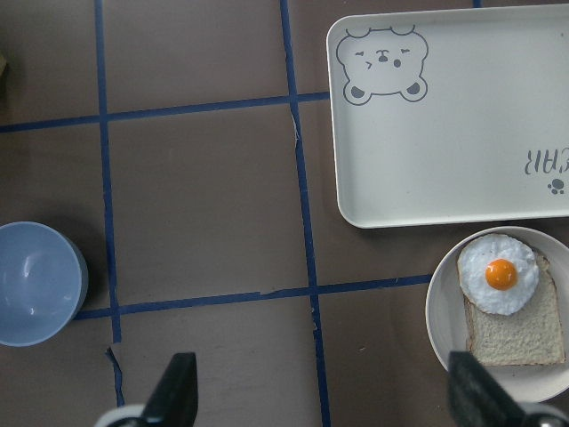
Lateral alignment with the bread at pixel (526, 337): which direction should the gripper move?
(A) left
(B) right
(B) right
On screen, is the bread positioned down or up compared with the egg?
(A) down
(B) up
(A) down
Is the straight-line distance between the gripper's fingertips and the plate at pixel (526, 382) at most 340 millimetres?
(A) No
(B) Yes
(A) No
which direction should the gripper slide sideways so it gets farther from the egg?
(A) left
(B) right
(A) left
